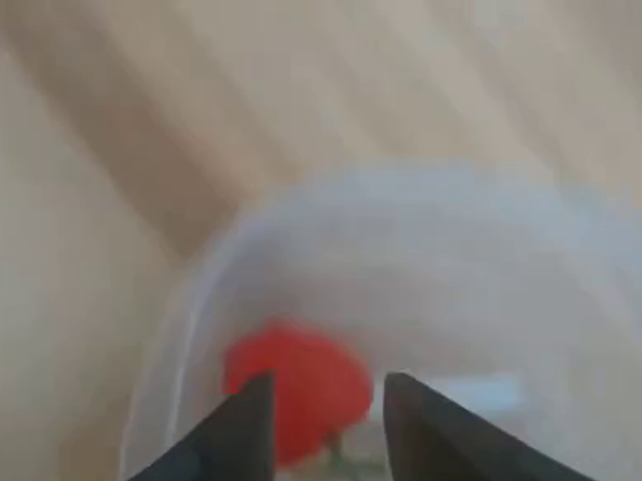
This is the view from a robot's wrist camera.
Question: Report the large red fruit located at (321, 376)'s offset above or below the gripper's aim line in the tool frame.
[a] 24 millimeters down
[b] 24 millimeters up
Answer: [a]

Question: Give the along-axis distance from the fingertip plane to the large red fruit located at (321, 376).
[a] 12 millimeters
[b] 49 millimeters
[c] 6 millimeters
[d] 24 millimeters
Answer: [b]

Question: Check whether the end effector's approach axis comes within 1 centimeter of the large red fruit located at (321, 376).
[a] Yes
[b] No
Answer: [b]

